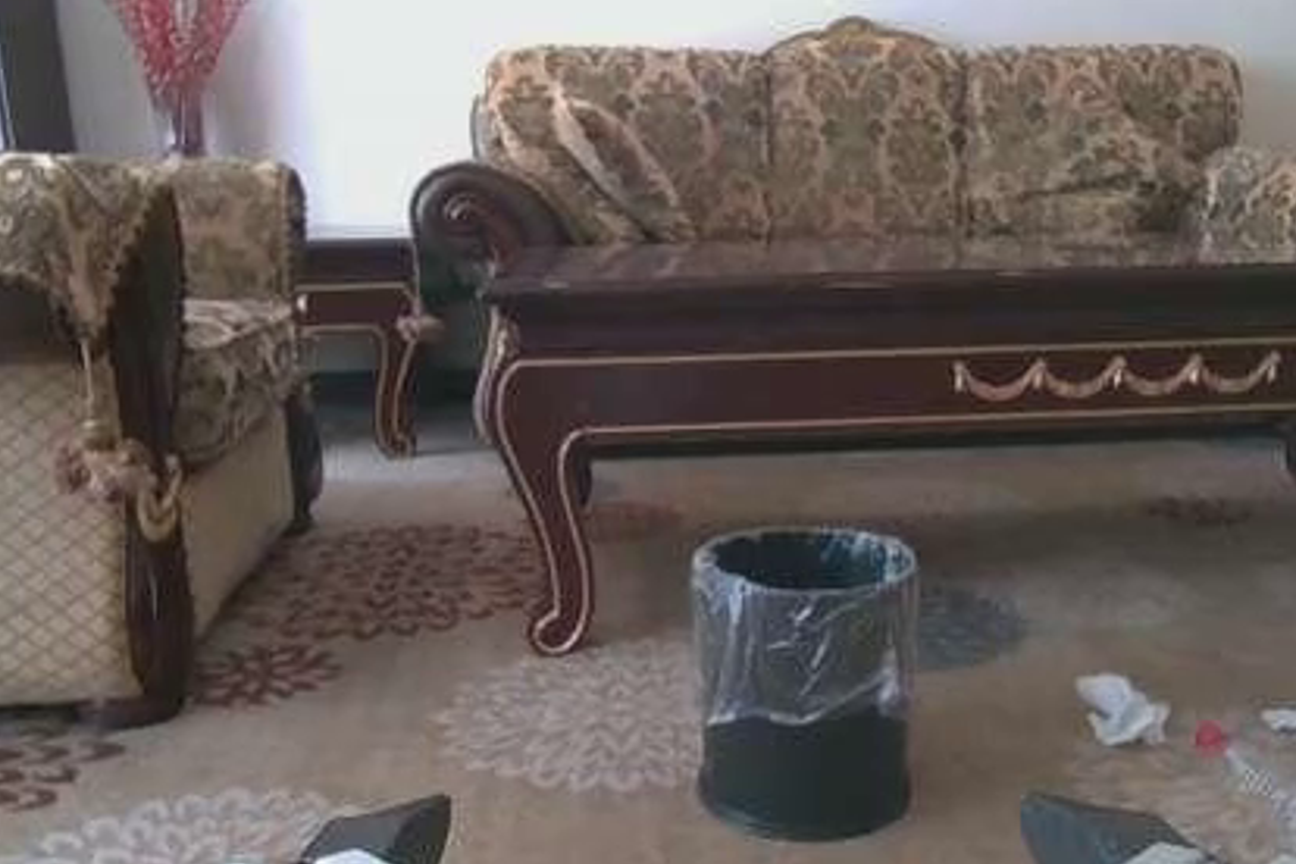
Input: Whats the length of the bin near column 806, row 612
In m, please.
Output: 0.335 m
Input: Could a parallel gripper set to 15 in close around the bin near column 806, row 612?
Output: yes
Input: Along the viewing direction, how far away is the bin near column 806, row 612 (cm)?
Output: 115.3 cm
